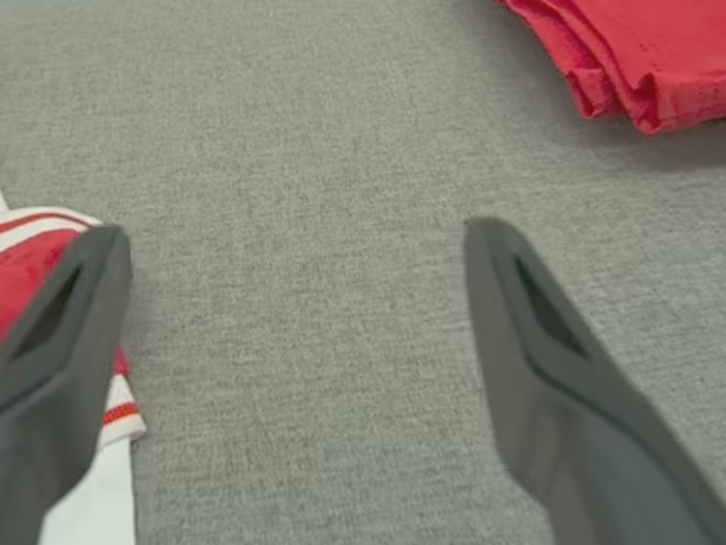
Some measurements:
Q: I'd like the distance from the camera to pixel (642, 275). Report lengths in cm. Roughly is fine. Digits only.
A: 25
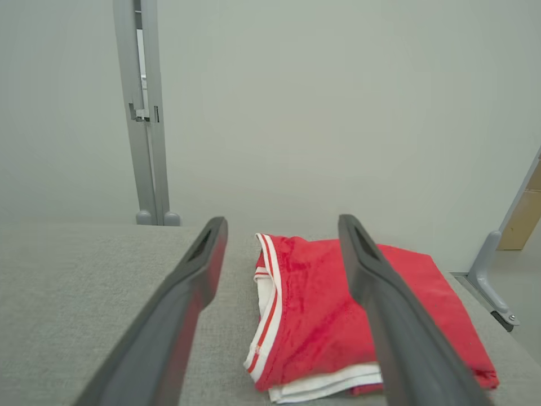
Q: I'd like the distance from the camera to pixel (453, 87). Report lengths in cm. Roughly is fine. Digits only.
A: 64
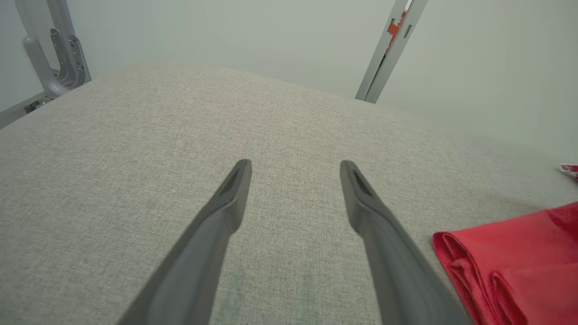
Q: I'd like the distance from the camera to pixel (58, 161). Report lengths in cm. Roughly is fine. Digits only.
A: 19
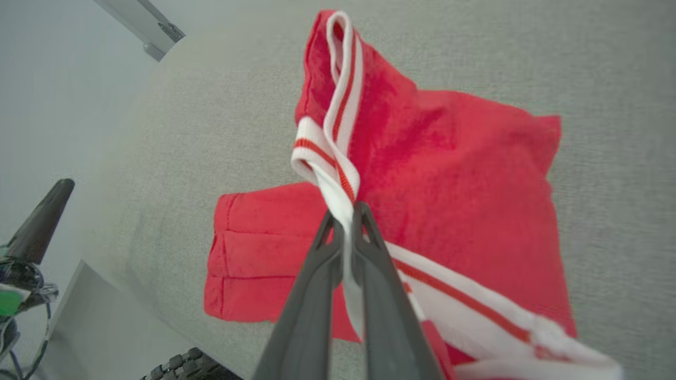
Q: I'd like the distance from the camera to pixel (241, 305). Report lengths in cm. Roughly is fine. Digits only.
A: 24
